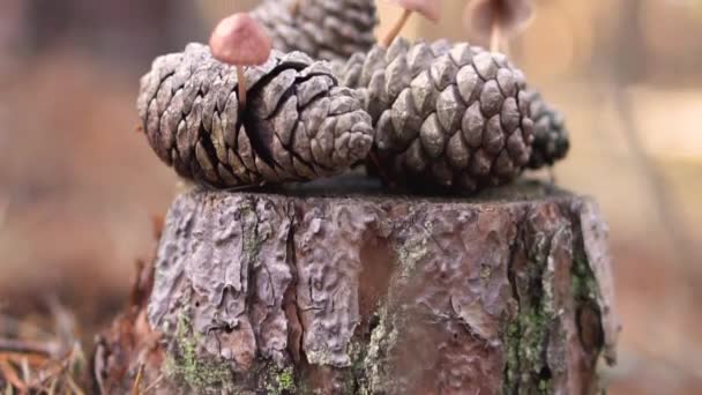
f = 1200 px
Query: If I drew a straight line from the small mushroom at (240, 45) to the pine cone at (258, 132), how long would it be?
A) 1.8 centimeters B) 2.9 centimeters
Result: B
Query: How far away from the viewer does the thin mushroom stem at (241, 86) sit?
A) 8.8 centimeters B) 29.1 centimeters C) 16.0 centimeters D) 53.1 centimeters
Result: B
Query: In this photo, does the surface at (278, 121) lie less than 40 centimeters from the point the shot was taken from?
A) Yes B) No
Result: A
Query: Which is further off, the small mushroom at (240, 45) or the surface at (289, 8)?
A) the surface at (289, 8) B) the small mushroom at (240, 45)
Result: A
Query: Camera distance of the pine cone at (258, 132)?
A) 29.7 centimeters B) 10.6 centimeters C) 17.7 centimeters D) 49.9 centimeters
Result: A
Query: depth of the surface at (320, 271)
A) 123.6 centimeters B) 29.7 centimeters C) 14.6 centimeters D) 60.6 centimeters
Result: B
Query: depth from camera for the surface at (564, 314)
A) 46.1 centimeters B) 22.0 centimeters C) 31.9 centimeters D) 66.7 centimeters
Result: C
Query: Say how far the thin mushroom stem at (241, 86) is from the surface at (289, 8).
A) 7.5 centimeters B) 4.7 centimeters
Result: A
